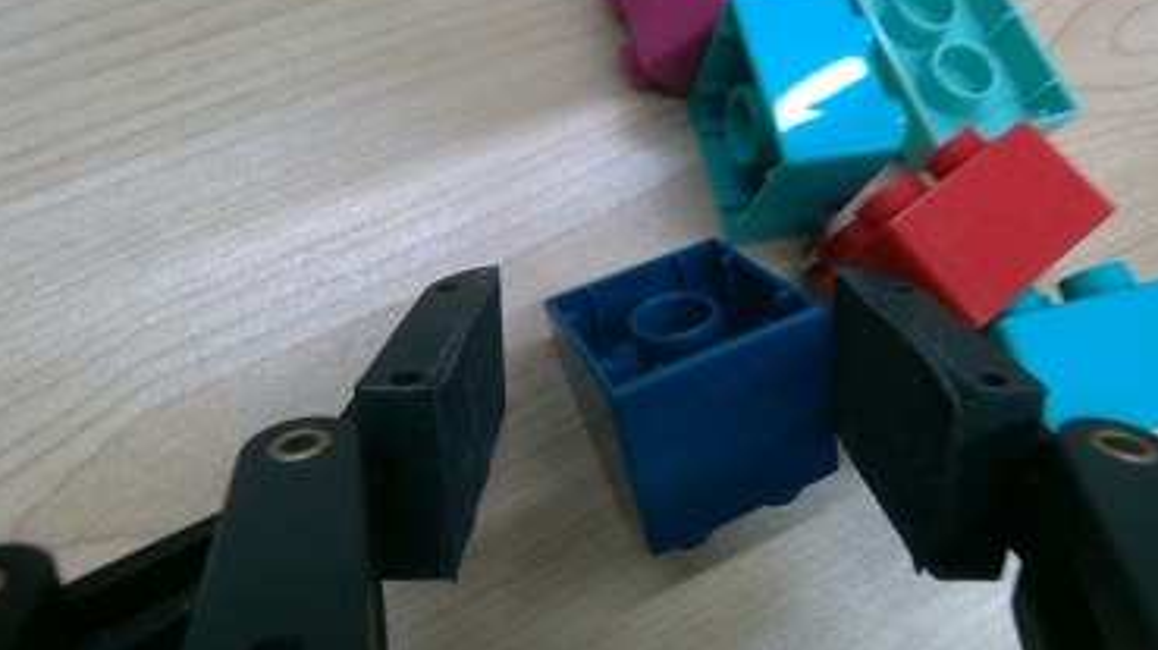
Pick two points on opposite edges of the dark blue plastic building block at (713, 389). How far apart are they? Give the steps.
Actual size ≈ 3.6 cm
Endpoints: (663, 255), (758, 507)
Apparent size = √((758 - 663)² + (507 - 255)²) = 269 px
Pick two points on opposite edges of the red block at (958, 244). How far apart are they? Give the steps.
Actual size ≈ 2.2 cm
Endpoints: (903, 181), (1008, 301)
Apparent size = √((1008 - 903)² + (301 - 181)²) = 159 px
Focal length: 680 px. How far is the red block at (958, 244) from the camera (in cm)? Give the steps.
Distance from the camera = focal length · actual size / apparent size = 680 · 2.2 / 159 = 9.4 cm
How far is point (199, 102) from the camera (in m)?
0.12
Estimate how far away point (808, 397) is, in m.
0.08
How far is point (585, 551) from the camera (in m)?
0.11
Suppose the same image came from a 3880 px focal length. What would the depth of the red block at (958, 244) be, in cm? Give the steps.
Distance from the camera = focal length · actual size / apparent size = 3880 · 2.2 / 159 = 53.7 cm
